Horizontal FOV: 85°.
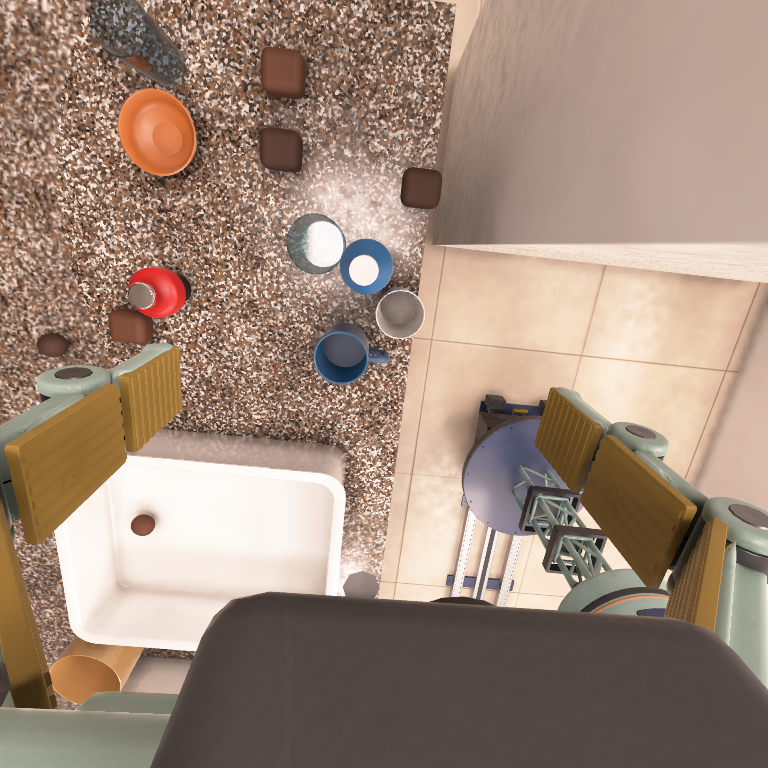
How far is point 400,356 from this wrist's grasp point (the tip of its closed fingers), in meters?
0.567

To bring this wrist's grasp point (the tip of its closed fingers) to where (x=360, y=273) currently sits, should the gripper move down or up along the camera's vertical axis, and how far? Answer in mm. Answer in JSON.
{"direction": "up", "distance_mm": 133}

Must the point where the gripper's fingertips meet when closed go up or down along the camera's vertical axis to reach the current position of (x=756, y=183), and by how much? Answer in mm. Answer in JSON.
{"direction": "up", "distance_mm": 106}

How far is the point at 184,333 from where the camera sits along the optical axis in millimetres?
753

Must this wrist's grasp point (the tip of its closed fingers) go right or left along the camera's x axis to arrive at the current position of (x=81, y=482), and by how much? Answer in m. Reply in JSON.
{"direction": "left", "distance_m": 0.087}

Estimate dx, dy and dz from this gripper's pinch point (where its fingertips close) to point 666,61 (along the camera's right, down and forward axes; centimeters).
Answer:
(20.3, -22.9, 8.3)

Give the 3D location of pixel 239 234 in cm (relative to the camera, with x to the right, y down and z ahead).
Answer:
(-24.2, -25.0, 70.1)

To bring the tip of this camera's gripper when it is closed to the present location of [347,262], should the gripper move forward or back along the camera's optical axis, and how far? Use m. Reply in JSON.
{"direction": "forward", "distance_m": 0.322}

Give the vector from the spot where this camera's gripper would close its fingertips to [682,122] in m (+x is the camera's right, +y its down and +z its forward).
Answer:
(0.198, -0.173, 0.061)

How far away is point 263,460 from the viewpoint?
736mm

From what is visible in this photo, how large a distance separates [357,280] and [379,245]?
0.087 m

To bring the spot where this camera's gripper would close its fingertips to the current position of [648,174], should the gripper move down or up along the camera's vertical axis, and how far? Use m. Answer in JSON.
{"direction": "up", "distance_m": 0.154}

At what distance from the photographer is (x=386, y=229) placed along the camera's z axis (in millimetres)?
699

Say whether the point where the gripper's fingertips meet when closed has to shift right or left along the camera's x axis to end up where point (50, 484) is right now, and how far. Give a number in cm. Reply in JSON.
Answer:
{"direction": "left", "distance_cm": 8.7}

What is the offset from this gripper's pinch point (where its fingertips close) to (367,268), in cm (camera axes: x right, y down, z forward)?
(-1.1, -13.8, 27.3)

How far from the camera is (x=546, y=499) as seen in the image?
1.350 meters

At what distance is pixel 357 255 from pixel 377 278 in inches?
1.45

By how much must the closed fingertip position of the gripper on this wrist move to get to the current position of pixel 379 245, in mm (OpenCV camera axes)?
(2, -185, 335)

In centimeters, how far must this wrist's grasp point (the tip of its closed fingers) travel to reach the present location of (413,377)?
149.4
